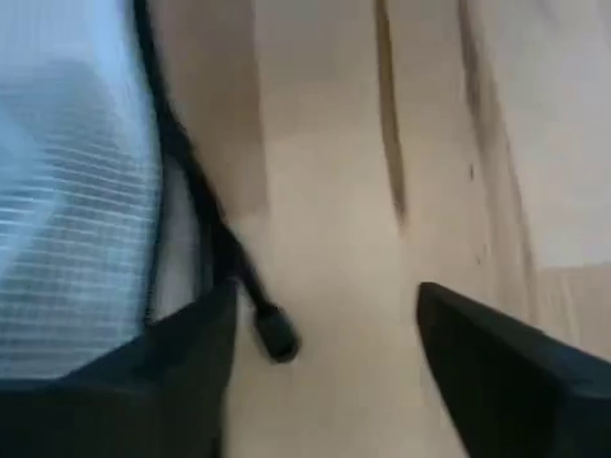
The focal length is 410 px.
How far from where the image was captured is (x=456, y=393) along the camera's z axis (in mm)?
88

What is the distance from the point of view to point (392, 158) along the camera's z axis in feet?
0.53

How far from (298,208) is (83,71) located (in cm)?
10.7

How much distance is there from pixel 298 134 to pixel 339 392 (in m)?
0.10

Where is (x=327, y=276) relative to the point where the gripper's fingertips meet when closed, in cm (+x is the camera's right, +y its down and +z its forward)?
(0.4, -0.2, 4.1)

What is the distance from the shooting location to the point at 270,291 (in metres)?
0.15

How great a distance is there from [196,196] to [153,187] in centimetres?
1.7

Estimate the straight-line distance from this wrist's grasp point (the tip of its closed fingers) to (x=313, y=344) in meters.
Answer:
0.04

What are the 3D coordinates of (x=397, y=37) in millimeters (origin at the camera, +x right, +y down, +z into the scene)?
(39, -81, 176)

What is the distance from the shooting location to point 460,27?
6.97 inches

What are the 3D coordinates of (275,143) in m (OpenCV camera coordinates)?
(-0.012, -0.034, 0.164)

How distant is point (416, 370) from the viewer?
0.468 feet

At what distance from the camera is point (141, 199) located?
0.15 metres

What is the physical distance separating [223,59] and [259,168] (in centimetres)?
5.3

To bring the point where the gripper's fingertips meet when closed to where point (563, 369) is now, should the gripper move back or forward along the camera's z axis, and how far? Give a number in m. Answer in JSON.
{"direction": "back", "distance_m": 0.046}

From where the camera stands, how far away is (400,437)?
0.14m

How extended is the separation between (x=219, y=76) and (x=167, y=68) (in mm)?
24

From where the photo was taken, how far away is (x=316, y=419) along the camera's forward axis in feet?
0.46

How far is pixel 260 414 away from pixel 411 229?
8.5cm

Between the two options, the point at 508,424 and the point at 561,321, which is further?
the point at 561,321

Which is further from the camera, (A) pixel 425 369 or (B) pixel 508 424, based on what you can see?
(A) pixel 425 369

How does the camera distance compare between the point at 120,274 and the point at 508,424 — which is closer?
the point at 508,424

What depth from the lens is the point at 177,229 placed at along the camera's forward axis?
6.08 inches

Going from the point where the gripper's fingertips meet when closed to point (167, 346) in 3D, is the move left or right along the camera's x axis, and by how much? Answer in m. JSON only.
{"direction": "left", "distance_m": 0.029}

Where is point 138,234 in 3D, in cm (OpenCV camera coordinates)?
(-6.3, 0.2, 15.0)
